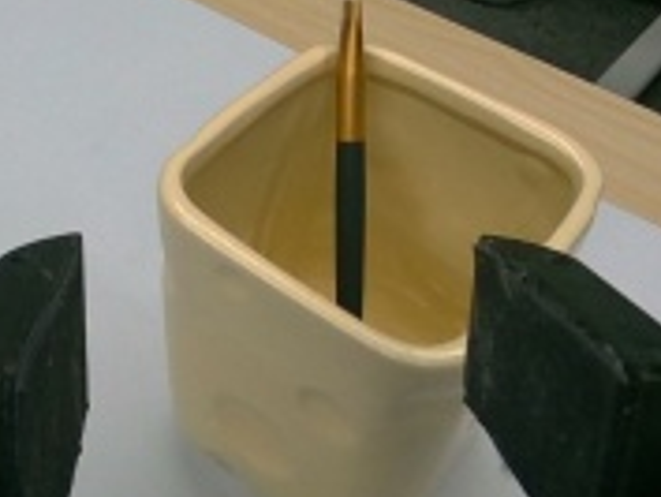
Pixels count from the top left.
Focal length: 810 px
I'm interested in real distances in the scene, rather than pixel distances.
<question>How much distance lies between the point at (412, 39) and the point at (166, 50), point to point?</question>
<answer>139 millimeters.</answer>
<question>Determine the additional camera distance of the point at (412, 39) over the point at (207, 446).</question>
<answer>215 millimeters.</answer>
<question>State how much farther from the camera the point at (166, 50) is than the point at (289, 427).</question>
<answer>192 millimeters.</answer>
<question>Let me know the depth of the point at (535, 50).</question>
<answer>1549 millimeters.</answer>
